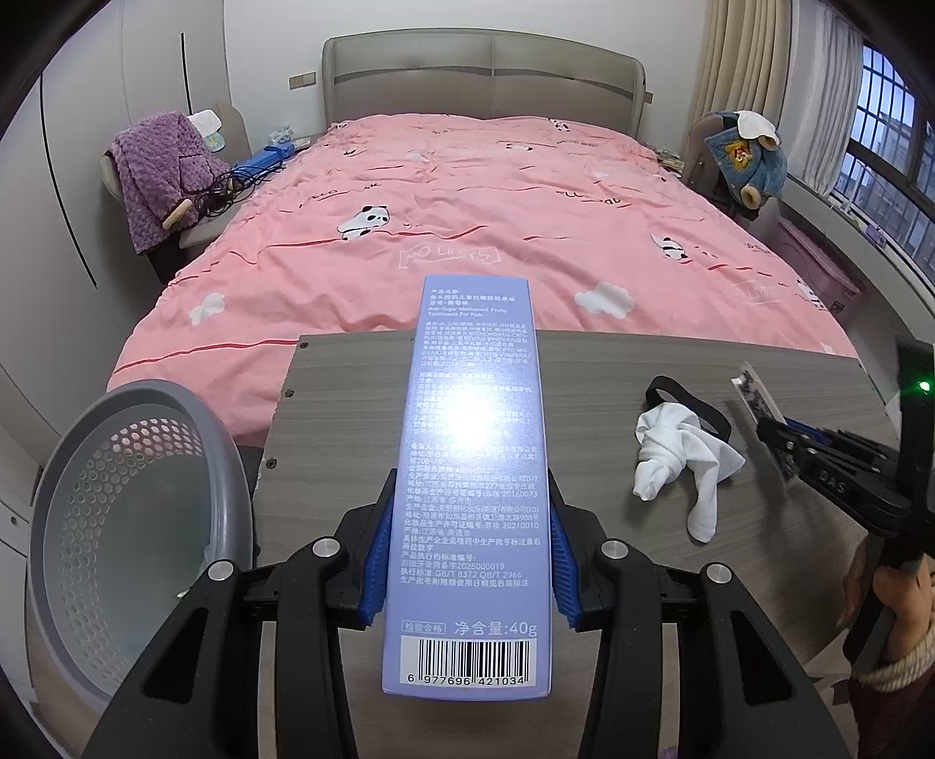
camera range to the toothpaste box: 8.3 cm
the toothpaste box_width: 4.2 cm
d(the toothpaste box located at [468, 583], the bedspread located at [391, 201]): 68.7 cm
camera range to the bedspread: 60.2 cm
